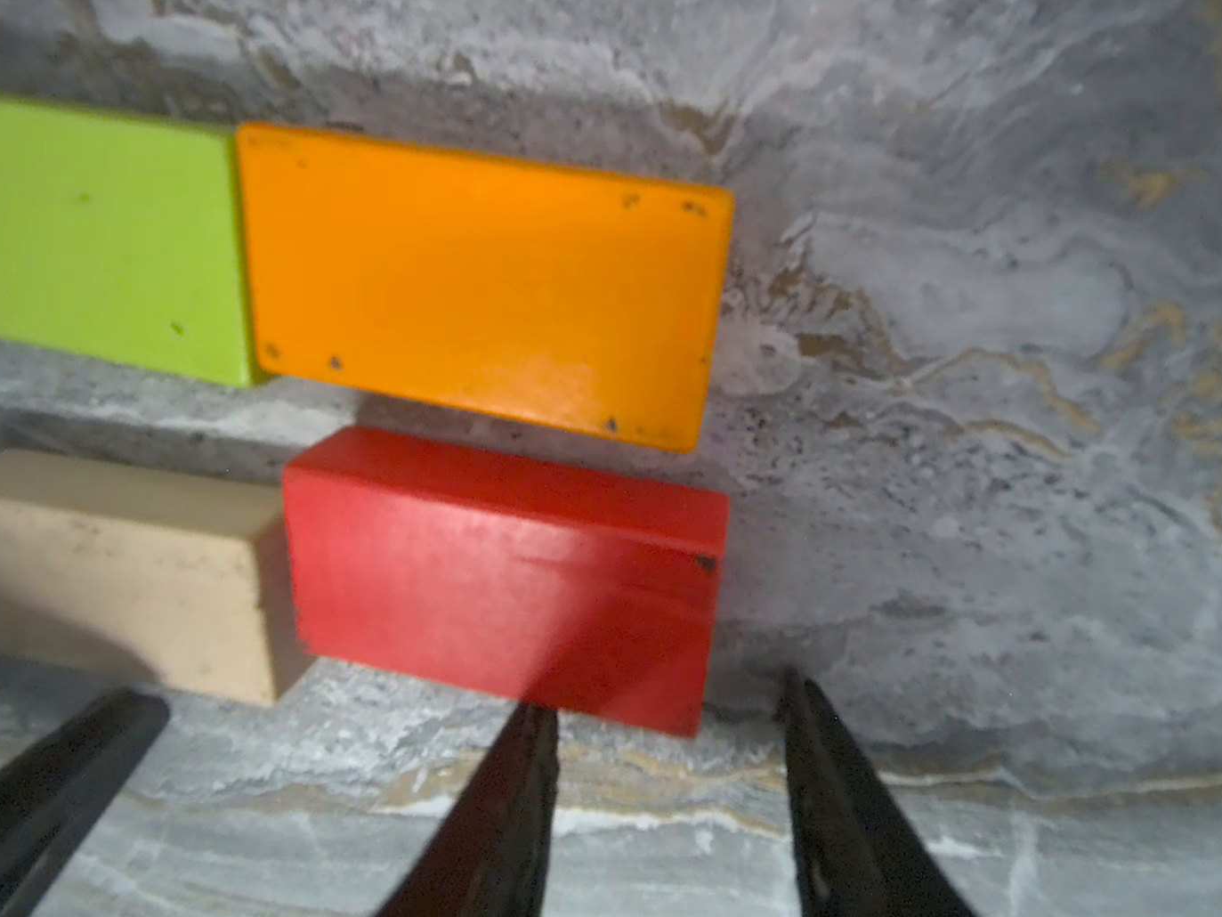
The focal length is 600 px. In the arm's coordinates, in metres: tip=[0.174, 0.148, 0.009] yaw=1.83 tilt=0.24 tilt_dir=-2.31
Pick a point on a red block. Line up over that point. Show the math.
Red block: pixel (502, 578)
Spot straight below the gripper: (682, 699)
Offset right in the picture ≈ -0.022 m
Offset up in the picture ≈ 0.029 m
Picture right, in the arm's axes = (cos(yaw), sin(yaw)) = (cos(1.83), sin(1.83)) = (-0.256, 0.967)
Picture up, in the arm's axes = (-sin(yaw), cos(yaw)) = (-0.967, -0.256)
Move = offset right × picture right + offset up × picture up = -0.022 × (-0.256, 0.967) + 0.029 × (-0.967, -0.256) = (-0.022, -0.029) m
Goal = tip + move = (0.174, 0.148) + (-0.022, -0.029) = (0.152, 0.119) m
Distance to move = √((-0.022)² + (-0.029)²) = 0.036 m
Already lined up (within 0.02 m)? 0.036 ≥ 0.02, so no
